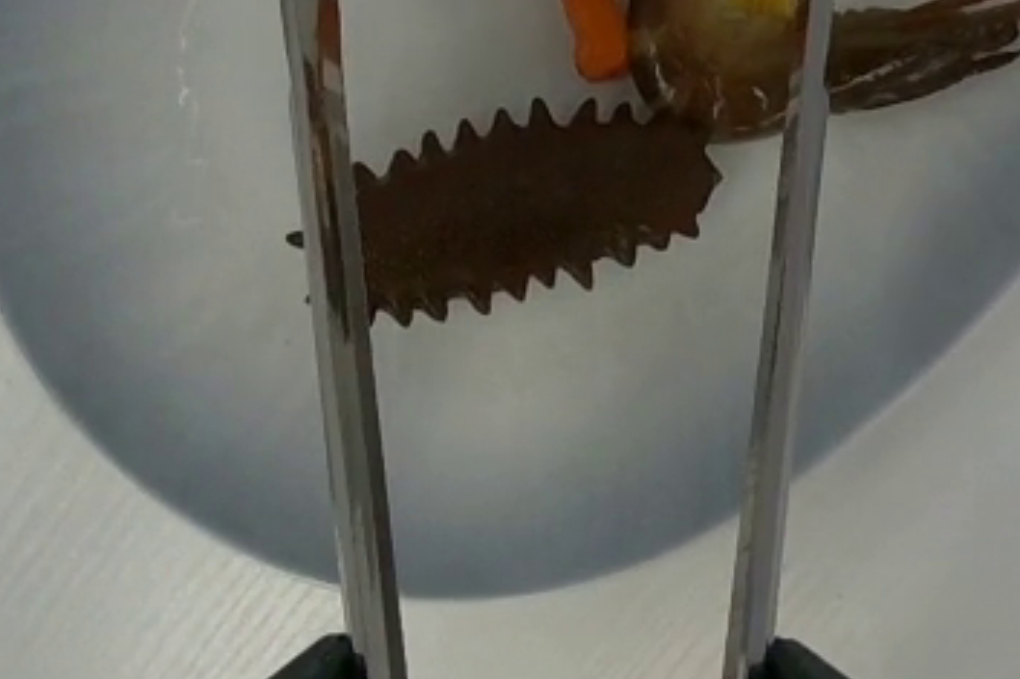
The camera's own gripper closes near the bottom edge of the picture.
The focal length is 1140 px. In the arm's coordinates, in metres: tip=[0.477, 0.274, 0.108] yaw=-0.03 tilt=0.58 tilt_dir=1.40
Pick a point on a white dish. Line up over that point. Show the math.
White dish: pixel (567, 426)
Spot straight below the gripper: (525, 489)
Offset right in the picture ≈ 0.009 m
Offset up in the picture ≈ 0.011 m
Picture right, in the arm's axes = (cos(yaw), sin(yaw)) = (cos(-0.03), sin(-0.03)) = (1.000, -0.030)
Picture up, in the arm's axes = (-sin(yaw), cos(yaw)) = (0.030, 1.000)
Move = offset right × picture right + offset up × picture up = 0.009 × (1.000, -0.030) + 0.011 × (0.030, 1.000) = (0.009, 0.011) m
New position = tip + move = (0.477, 0.274) + (0.009, 0.011) = (0.486, 0.285) m
Length of the move = √(0.009² + 0.011²) = 0.014 m
Lined up before moving (within 0.02 m)? 0.014 < 0.02, so yes
